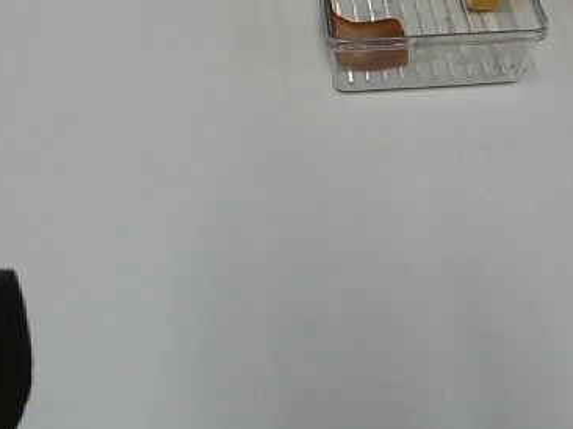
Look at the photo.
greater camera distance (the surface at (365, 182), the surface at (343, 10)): The surface at (343, 10)
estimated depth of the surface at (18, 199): 43.2 cm
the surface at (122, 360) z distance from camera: 38.1 cm
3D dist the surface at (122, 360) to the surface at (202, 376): 3.9 cm
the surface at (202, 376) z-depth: 37.6 cm
